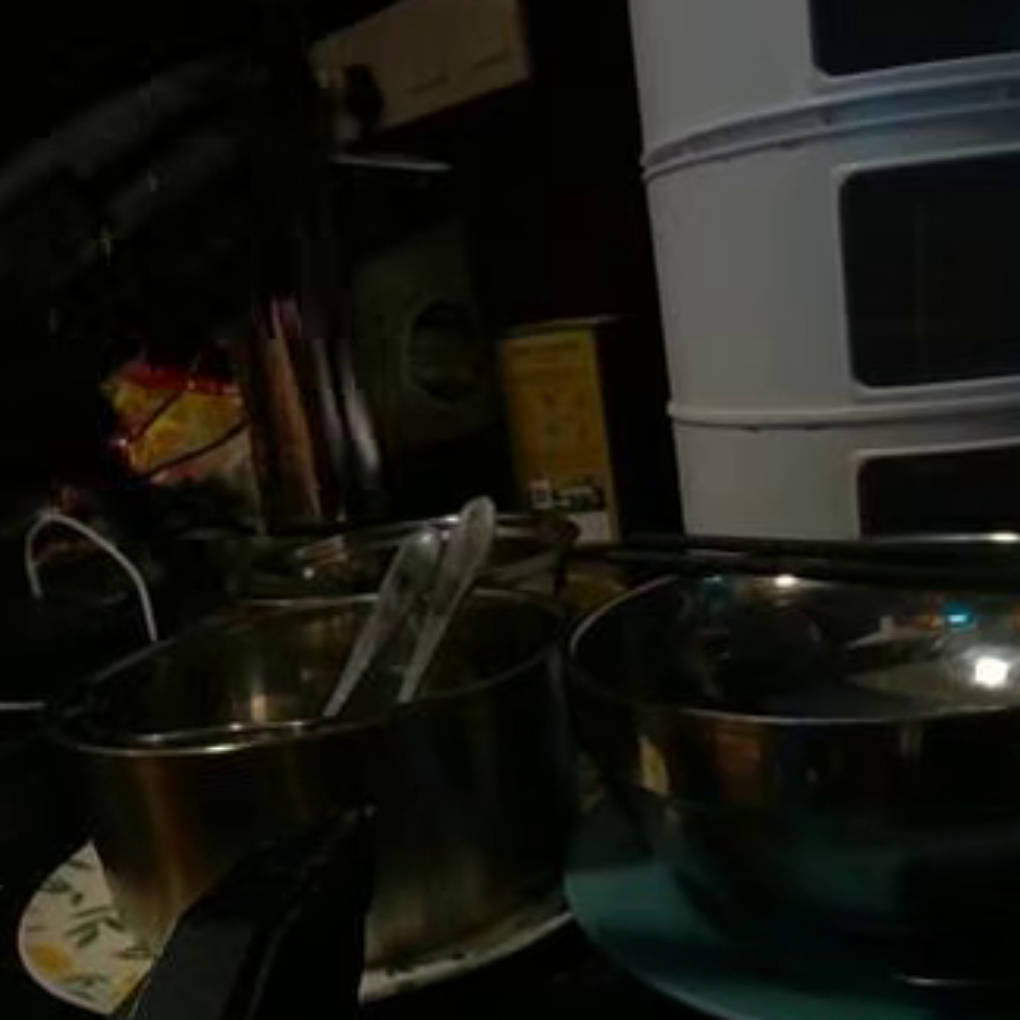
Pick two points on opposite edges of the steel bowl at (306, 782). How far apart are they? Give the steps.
Physical size ≈ 12.8 cm
Edge pixels: (86, 793), (569, 770)
Size in the image = √((569 − 86)² + (793 − 770)²) = 484 px
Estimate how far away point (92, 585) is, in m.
0.731
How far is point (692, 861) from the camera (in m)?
0.304
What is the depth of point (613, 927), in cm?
31.1
